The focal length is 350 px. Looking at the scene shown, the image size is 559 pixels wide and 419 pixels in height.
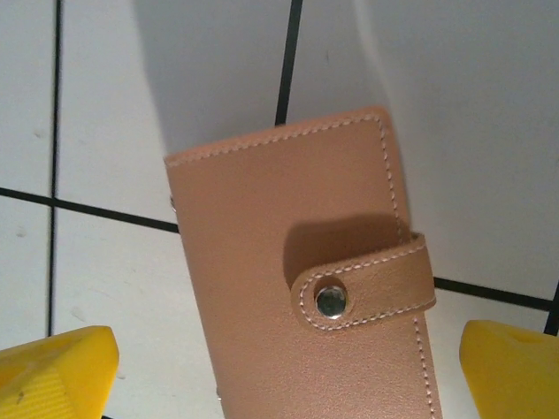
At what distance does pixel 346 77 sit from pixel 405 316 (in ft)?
0.258

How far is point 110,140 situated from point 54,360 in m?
0.096

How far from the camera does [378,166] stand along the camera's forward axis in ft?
0.329

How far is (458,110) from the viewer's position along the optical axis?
0.111 m

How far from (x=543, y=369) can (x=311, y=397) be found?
0.070m

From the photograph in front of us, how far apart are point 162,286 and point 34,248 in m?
0.068

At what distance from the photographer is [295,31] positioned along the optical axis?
12.0cm

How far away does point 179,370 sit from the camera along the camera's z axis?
0.485ft

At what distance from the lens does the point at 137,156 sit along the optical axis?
0.141m

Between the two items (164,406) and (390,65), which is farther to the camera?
(164,406)

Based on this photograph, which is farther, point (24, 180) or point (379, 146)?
point (24, 180)

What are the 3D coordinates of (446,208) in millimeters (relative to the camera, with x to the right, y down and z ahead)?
(55, 0, 115)

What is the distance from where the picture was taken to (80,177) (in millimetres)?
149

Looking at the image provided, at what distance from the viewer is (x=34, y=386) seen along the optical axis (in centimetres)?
6.5

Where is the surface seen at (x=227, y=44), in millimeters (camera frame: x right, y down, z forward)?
(-19, -60, 127)

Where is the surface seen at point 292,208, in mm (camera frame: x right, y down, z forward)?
(4, 0, 103)

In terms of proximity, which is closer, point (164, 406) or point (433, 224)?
point (433, 224)

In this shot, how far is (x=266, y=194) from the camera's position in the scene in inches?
4.05

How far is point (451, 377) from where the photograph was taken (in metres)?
0.121

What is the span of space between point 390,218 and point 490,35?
0.211 feet
